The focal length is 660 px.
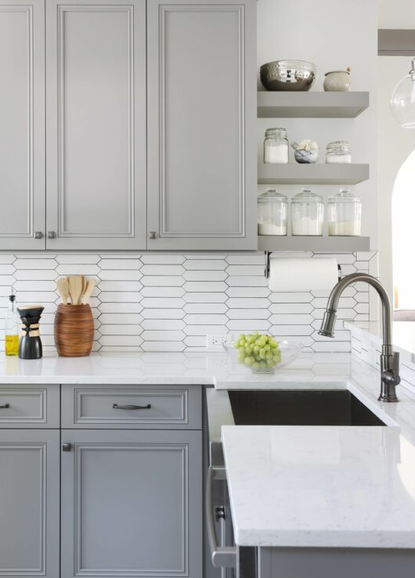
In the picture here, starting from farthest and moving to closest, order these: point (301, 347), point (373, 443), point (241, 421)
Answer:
point (301, 347)
point (241, 421)
point (373, 443)

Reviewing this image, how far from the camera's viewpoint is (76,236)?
2.69 metres

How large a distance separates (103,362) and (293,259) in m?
0.93

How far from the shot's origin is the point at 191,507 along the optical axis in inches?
96.9

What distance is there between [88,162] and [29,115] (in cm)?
31

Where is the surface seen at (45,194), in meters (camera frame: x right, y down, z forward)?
(-0.67, -0.39, 2.68)

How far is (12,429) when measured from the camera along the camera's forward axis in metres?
2.45

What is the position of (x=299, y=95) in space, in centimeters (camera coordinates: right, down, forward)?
(39, -82, 280)

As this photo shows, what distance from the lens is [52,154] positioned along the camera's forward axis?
2.67m

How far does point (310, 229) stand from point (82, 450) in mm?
1294

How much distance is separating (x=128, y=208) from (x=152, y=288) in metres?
0.50

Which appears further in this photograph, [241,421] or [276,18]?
[276,18]

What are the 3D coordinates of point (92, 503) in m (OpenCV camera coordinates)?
(-0.43, 0.80, 2.46)

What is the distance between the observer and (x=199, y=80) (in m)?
2.68

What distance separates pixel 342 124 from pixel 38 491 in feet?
6.73

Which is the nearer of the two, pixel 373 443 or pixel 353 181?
pixel 373 443

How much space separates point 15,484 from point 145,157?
137 centimetres

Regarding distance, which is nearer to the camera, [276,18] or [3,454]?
[3,454]

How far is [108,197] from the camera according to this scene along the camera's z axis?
2693 millimetres

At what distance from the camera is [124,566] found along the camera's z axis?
2472 mm

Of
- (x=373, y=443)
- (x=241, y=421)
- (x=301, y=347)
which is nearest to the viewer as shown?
(x=373, y=443)

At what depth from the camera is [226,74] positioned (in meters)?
2.68

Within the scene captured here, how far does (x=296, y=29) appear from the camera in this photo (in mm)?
3032
